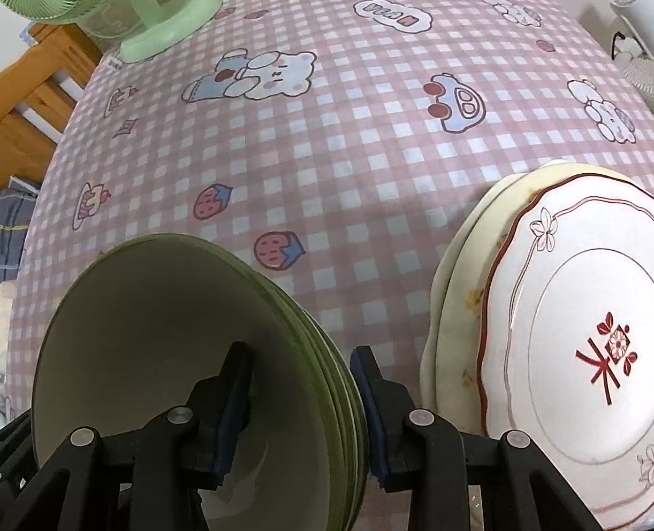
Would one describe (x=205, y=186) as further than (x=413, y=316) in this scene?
Yes

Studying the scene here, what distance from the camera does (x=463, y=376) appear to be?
4.64 inches

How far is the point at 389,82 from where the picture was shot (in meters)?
0.23

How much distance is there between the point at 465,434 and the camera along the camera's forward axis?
7.6 centimetres

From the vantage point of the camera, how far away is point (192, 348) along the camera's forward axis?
0.12 meters

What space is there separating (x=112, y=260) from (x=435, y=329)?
12.9 cm

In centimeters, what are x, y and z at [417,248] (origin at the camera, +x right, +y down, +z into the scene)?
(5.2, -1.0, 18.6)

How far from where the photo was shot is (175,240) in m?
0.09

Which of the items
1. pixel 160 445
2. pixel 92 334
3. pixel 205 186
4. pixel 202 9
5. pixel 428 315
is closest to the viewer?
pixel 160 445

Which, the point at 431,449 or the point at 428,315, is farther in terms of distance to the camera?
the point at 428,315

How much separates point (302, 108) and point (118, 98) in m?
0.26

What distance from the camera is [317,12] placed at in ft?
0.96

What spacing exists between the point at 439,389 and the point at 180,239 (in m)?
0.11

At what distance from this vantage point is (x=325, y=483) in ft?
0.20

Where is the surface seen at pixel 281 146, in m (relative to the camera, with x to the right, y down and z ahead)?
(-0.032, -0.087, 0.228)

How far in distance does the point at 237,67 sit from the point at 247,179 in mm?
149

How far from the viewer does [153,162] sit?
250 millimetres

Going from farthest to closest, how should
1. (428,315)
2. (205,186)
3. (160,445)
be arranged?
(205,186) → (428,315) → (160,445)

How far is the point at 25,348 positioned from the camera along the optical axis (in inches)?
8.42

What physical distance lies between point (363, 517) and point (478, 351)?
112 millimetres

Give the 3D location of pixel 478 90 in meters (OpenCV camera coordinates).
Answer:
(0.125, -0.140, 0.219)

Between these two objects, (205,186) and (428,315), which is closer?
(428,315)

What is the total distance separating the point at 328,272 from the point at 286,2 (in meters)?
0.36
